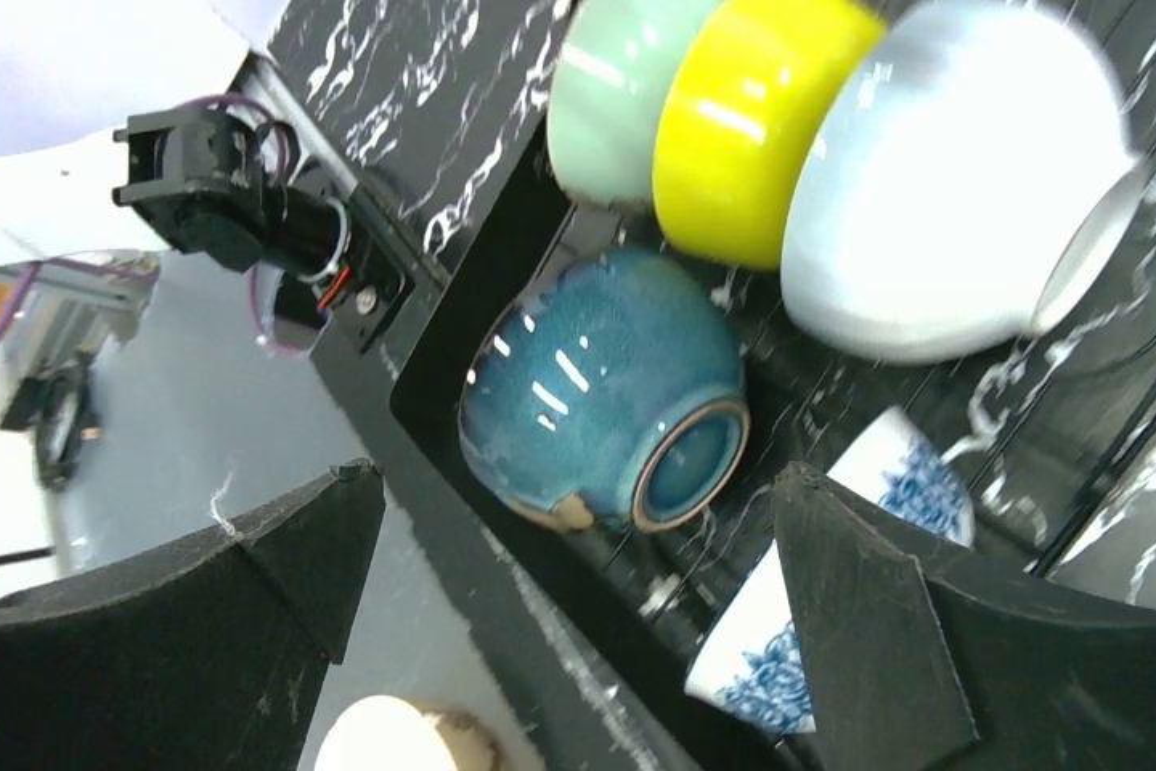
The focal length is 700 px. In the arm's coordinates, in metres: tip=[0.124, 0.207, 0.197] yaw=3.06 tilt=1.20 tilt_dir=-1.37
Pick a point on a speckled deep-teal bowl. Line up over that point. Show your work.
Speckled deep-teal bowl: at (606, 416)
Where the gripper would land: (842, 514)
Gap right in the image ≈ -0.042 m
Gap up in the image ≈ 0.030 m
Image right, in the arm's axes = (cos(yaw), sin(yaw)) = (cos(3.06), sin(3.06)) = (-0.997, 0.082)
Image up, in the arm's axes = (-sin(yaw), cos(yaw)) = (-0.082, -0.997)
Move = gap right × image right + gap up × image up = -0.042 × (-0.997, 0.082) + 0.030 × (-0.082, -0.997) = (0.039, -0.033) m
Goal = tip + move = (0.124, 0.207) + (0.039, -0.033) = (0.163, 0.174) m
Distance to move = √(0.039² + (-0.033)²) = 0.051 m
Already lined up (within 0.02 m)? 0.051 ≥ 0.02, so no
